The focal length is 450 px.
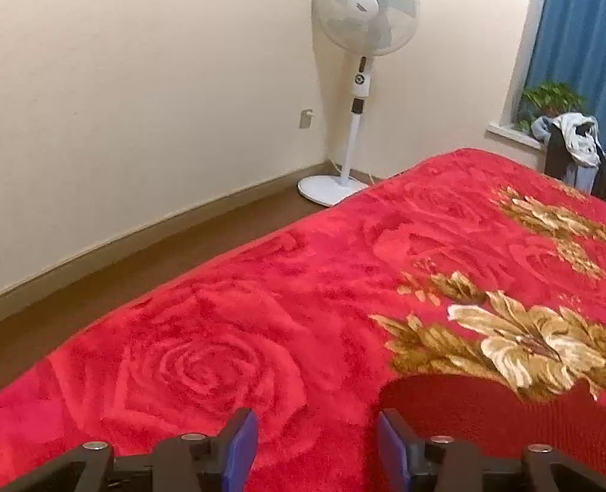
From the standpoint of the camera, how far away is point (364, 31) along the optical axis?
1648mm

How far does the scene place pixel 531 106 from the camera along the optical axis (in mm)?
1879

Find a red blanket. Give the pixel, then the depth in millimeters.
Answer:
(241, 359), 354 millimeters

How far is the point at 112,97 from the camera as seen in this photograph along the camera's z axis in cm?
111.3

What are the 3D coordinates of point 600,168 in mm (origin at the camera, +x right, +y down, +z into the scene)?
(1228, -367, 1568)

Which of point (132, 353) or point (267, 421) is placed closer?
point (267, 421)

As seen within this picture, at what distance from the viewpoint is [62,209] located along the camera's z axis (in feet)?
3.608

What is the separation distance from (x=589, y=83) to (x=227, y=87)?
187.3 cm

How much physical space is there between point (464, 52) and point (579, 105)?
2.094 ft

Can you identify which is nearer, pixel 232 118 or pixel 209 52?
pixel 209 52

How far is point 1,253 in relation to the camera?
96.7 centimetres

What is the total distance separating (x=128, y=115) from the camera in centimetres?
118.7

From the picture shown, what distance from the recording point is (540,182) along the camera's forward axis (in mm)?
1180

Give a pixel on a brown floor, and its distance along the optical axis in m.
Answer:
[112, 283], 1.254 m

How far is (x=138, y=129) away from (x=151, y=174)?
16.4 cm

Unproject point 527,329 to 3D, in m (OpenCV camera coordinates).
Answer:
(0.264, 0.092, 0.476)

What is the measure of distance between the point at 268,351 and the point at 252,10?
4.609 ft

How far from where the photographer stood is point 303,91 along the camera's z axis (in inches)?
73.22

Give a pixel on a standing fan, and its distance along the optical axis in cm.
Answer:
(365, 15), 158.8 cm

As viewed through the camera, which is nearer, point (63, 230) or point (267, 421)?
point (267, 421)
